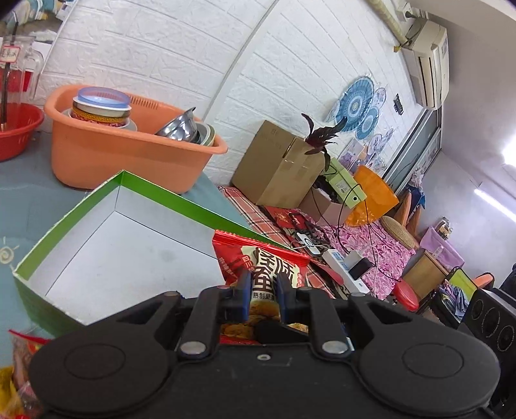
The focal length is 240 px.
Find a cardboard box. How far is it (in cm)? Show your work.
Position in the image: (277, 164)
Endpoints: (259, 204), (298, 136)
Apparent size = √((298 − 259)² + (204 − 136)²) = 78 px
Real size ≈ 24.6 cm
Depth = focal length × real size / apparent size = 240 × 24.6 / 78 = 75.7 cm
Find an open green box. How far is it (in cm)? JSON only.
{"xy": [119, 180], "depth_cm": 26.3}
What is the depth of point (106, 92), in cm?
29.8
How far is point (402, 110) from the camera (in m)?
1.30
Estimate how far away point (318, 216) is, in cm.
90.8
